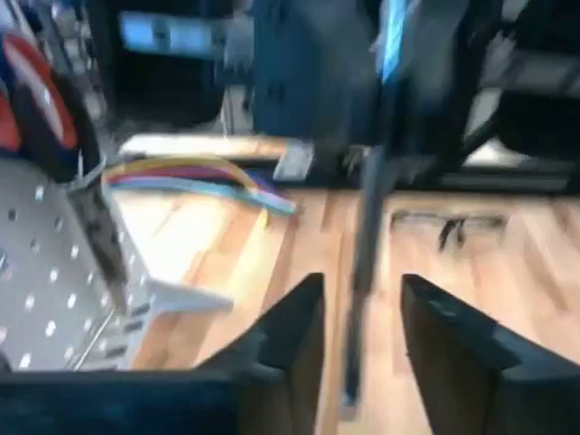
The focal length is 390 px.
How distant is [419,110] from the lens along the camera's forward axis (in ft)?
0.21

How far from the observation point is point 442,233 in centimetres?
46.1

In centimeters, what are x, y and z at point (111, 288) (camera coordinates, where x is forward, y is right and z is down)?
(32.6, -14.1, 5.6)

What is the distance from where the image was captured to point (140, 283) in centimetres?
36.9

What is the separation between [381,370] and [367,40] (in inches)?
12.22

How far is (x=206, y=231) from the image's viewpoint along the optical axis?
525 millimetres

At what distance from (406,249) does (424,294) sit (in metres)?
0.39

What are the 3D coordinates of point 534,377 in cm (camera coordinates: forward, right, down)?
(5.1, 3.4, 2.3)

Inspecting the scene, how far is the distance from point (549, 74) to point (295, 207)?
0.43 metres

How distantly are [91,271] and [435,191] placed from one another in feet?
1.45

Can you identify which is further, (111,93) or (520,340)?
(111,93)

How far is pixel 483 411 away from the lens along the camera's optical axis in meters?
0.06

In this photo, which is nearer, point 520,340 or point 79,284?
point 520,340

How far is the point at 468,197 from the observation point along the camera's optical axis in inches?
21.20

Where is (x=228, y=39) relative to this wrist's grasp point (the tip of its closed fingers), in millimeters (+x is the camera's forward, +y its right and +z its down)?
(25, -41, -80)

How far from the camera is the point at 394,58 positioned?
0.07 m

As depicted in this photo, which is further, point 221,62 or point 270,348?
point 221,62

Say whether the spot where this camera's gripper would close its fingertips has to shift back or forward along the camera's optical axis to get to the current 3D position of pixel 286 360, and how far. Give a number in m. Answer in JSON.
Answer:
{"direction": "back", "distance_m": 0.047}

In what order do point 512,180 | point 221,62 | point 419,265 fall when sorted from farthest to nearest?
point 512,180 → point 419,265 → point 221,62

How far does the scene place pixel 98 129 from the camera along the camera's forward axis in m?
0.29

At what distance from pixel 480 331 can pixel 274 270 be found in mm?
389

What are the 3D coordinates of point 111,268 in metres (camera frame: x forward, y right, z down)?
(0.316, -0.137, 0.040)

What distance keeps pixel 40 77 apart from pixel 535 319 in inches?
17.48

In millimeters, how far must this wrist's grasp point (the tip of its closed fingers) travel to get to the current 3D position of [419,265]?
352

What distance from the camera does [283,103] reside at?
0.395ft

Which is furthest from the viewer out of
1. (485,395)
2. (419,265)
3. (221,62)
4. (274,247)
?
(274,247)

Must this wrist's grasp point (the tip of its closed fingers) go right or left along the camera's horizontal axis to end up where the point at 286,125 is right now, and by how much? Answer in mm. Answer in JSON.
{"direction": "left", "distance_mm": 22}
